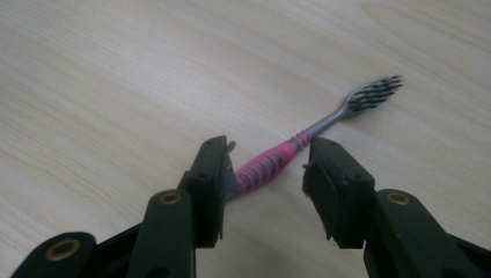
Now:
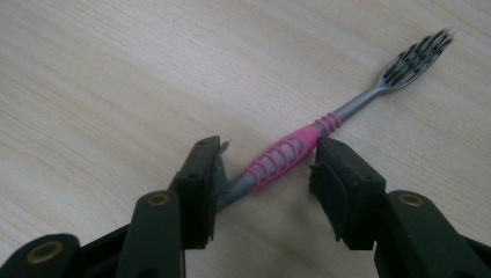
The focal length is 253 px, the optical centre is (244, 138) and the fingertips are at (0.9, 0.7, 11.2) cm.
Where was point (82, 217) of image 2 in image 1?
[85, 222]
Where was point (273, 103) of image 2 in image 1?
[252, 122]
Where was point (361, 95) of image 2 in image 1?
[329, 116]
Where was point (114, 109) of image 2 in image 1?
[116, 128]
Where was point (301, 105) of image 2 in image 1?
[276, 123]
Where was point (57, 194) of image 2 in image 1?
[62, 202]
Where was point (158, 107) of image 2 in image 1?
[154, 125]
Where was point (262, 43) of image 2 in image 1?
[242, 73]
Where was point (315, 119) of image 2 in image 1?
[290, 136]
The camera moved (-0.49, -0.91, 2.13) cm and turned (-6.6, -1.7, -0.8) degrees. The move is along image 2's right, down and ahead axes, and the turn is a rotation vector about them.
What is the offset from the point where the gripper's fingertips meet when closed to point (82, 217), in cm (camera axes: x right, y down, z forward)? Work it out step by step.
In image 1: (85, 222)
Lens distortion: small
Without the rotation = (85, 222) rotated by (6.6, 1.7, 0.8) degrees = (99, 187)
Shift in y = 187 - 217 = -30 px
Pixels from centre = 187 - 138 = 49 px
Depth = (focal length * move down - pixels from centre * move ahead) / shift = (253 * (-0.91) - 49 * 2.13) / (-30) = (-230.23 - 104.37) / (-30) = -334.6 / (-30) = 11.2 cm
Right of the camera = (x - centre x) * depth / focal length = (82 - 244) * 11.2 / 253 = -7.2 cm
Down from the camera = (y - centre y) * depth / focal length = (217 - 138) * 11.2 / 253 = 3.5 cm
From the fingertips = (right, down, depth) - fingertips = (-7.2, 3.5, 11.2) - (0.9, 0.7, 11.2) = (-8.1, 2.8, 0.0) cm
Between the fingers? no
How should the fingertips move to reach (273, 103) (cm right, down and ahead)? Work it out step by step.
In image 1: (252, 122)
Lens distortion: small
Without the rotation = (252, 122) rotated by (6.6, 1.7, 0.8) degrees = (260, 93)
Shift in x = 260 - 273 = -13 px
Pixels from centre = 260 - 244 = 16 px
Depth = (focal length * move right - pixels from centre * move ahead) / shift = (253 * (-0.49) - 16 * 2.13) / (-13) = (-123.97 - 34.08) / (-13) = -158.05 / (-13) = 12.2 cm
Right of the camera = (x - centre x) * depth / focal length = (273 - 244) * 12.2 / 253 = 1.4 cm
Down from the camera = (y - centre y) * depth / focal length = (103 - 138) * 12.2 / 253 = -1.7 cm
From the fingertips = (right, down, depth) - fingertips = (1.4, -1.7, 12.2) - (0.9, 0.7, 11.2) = (0.5, -2.4, 1.0) cm
Between the fingers? no
